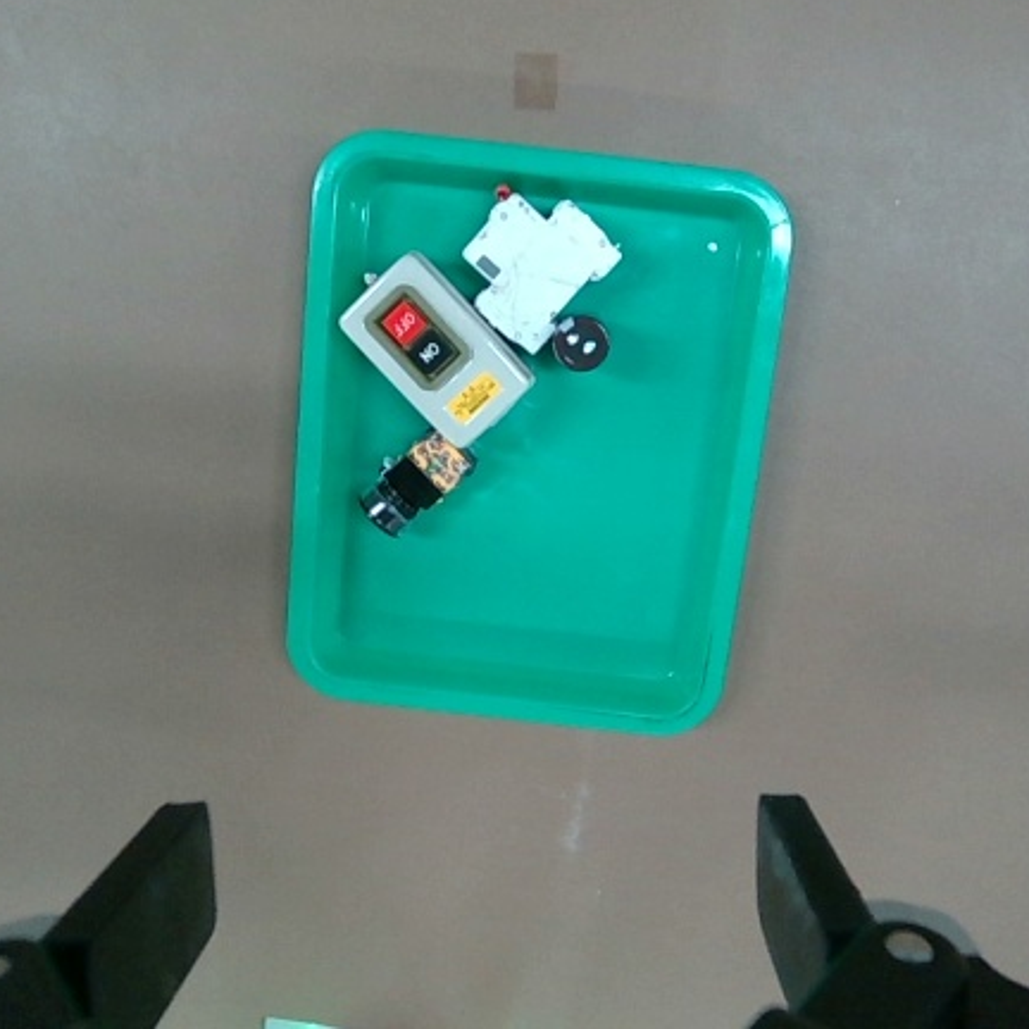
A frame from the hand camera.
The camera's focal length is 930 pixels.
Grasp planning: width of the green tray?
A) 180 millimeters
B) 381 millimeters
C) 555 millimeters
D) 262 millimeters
D) 262 millimeters
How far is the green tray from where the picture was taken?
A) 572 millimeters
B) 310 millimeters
A) 572 millimeters
